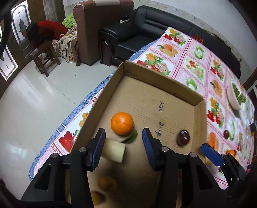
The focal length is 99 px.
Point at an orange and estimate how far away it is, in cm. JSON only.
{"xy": [122, 123], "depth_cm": 13.5}
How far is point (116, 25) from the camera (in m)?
0.96
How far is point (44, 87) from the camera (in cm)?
112.6
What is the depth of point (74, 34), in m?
1.12
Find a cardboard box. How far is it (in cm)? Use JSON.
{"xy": [159, 86], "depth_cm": 20.7}
